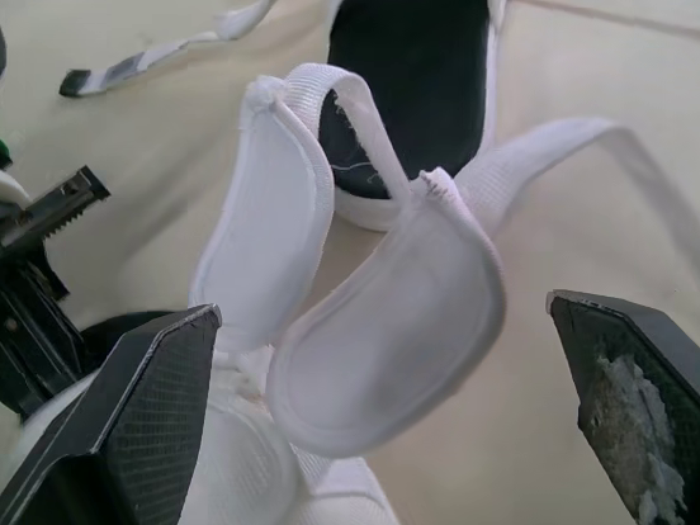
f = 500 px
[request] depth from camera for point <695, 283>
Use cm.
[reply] approx. 15.7 centimetres
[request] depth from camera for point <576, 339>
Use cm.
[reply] approx. 9.2 centimetres
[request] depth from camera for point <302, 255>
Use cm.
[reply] approx. 12.3 centimetres
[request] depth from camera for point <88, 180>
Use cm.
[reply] approx. 16.6 centimetres
